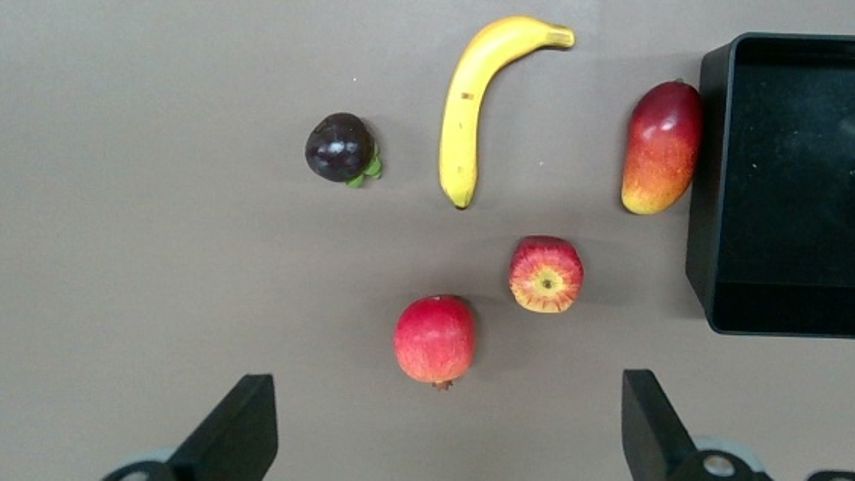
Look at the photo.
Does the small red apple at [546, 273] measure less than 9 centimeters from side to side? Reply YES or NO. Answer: YES
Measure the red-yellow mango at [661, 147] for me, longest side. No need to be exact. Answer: approximately 12 centimeters
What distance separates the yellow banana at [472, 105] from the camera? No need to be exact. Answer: approximately 52 centimeters
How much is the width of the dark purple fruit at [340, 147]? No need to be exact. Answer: approximately 6 centimeters
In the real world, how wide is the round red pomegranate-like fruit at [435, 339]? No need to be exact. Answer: approximately 7 centimeters
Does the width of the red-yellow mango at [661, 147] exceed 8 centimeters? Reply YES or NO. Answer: NO
